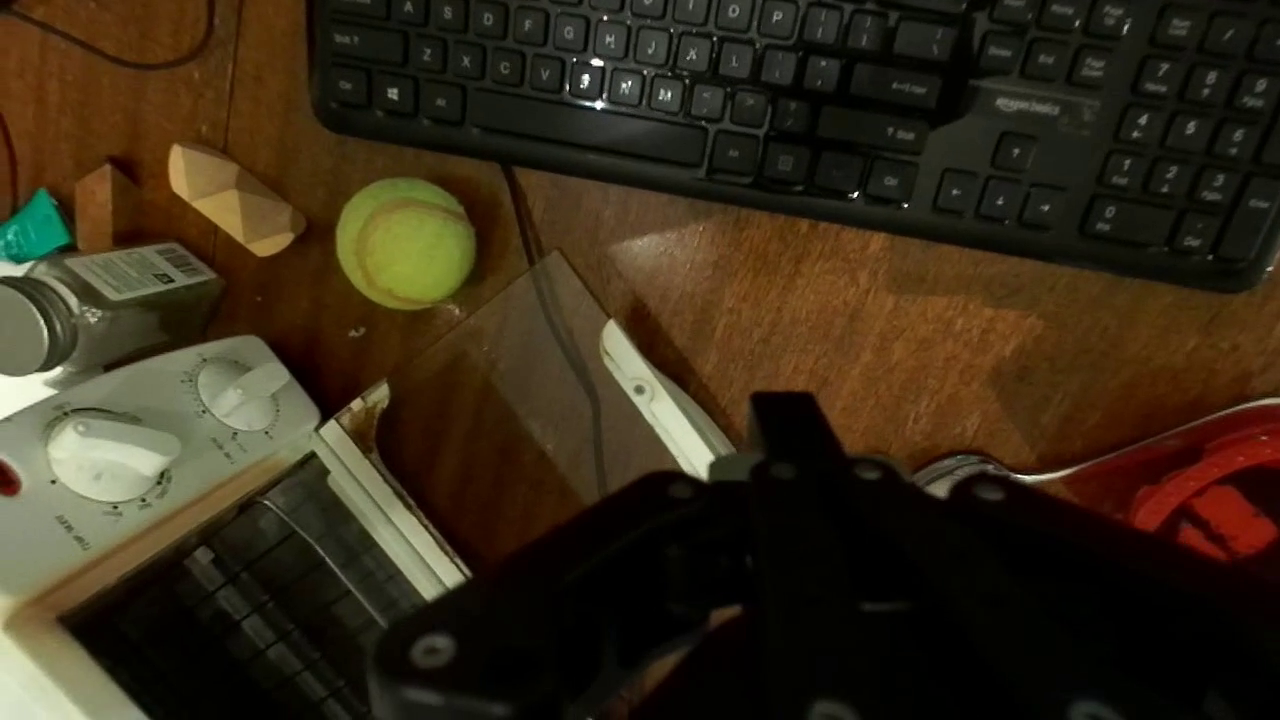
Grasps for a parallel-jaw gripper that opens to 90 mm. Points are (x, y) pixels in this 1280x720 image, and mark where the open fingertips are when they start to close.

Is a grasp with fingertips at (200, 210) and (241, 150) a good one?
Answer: No

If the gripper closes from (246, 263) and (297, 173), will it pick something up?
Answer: No

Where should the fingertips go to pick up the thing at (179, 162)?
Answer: [[183, 129], [300, 264]]

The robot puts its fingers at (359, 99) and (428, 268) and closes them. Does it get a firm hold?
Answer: No

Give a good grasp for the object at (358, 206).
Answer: [[385, 155], [446, 320]]

